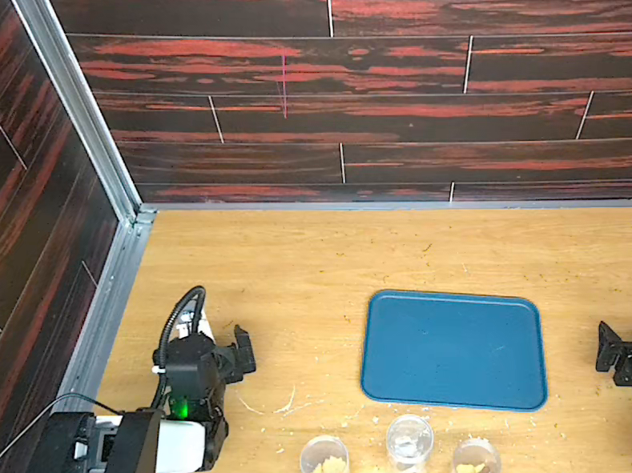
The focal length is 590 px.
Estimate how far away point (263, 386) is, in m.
0.975
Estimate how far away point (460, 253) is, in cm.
114.9
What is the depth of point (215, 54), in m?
0.972
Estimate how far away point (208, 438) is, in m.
0.709
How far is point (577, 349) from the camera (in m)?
1.008
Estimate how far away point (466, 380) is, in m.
0.962
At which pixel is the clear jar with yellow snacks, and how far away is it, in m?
(324, 458), 0.817 m
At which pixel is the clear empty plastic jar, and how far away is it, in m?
(410, 436), 0.866 m
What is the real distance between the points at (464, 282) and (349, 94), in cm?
40.2
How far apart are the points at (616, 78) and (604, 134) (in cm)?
12.6
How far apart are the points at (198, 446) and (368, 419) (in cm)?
31.8
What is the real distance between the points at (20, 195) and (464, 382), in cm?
75.1
